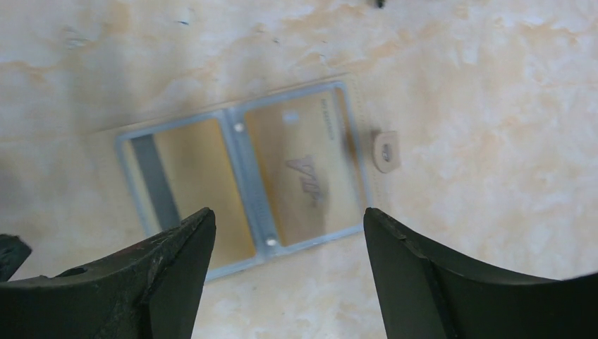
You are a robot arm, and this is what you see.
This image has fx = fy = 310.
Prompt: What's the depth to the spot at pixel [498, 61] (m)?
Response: 0.213 m

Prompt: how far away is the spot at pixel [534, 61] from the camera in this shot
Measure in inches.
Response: 8.6 in

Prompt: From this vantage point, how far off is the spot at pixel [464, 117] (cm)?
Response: 21.2 cm

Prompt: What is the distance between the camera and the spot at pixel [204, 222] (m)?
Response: 0.129 m

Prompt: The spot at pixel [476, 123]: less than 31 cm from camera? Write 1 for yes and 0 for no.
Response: 1

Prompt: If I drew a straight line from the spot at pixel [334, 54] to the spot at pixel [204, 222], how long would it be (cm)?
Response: 12.9 cm

